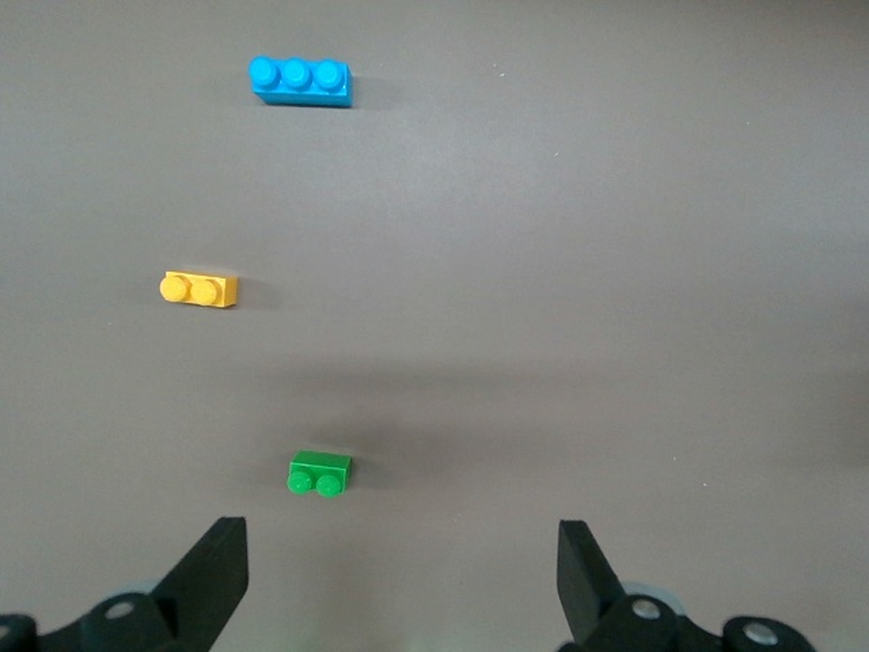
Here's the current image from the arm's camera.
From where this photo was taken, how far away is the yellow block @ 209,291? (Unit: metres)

0.543 metres

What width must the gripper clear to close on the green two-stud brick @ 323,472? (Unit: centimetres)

6.6 centimetres

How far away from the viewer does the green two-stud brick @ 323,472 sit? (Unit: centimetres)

58.8 centimetres

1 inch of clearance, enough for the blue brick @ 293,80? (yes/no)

no

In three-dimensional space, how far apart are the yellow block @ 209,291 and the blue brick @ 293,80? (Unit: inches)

8.9 inches

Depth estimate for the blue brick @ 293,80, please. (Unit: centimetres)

51.2 centimetres

